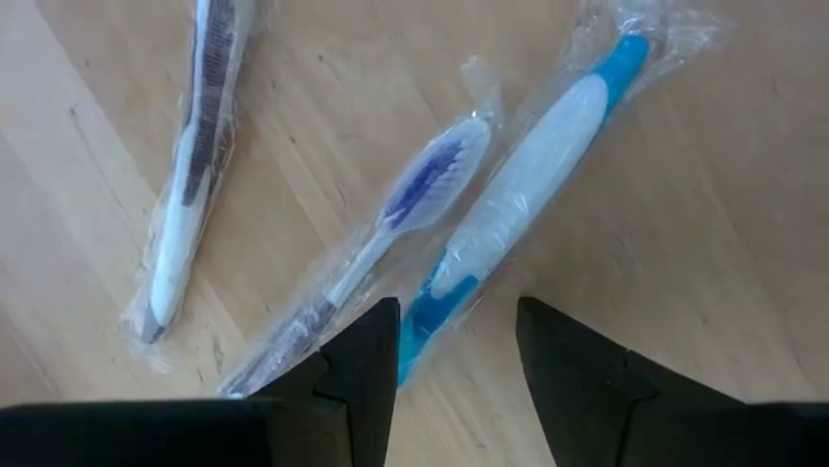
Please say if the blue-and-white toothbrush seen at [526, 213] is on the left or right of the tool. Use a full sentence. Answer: Relative to the end effector, the blue-and-white toothbrush seen at [526, 213] falls on the right.
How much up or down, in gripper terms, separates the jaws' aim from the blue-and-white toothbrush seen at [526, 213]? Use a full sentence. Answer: To bring the jaws onto the blue-and-white toothbrush seen at [526, 213] vertically in the wrist view, the gripper should travel 28 millimetres up.
